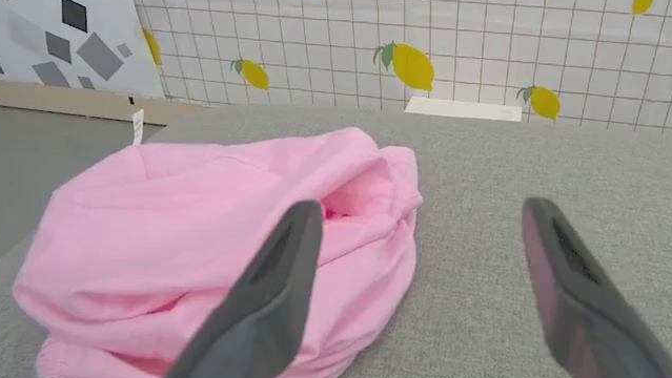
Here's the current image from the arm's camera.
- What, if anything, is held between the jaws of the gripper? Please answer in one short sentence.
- The gripper is not holding anything between its jaws.
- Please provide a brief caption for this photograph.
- Crumpled pink fabric on a grey surface
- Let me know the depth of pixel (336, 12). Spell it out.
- Ninety-six centimetres
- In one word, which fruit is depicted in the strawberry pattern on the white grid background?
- Lemons
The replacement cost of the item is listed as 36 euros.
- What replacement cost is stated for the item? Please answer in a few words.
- 36 euros
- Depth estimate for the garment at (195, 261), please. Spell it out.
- Twenty-four centimetres
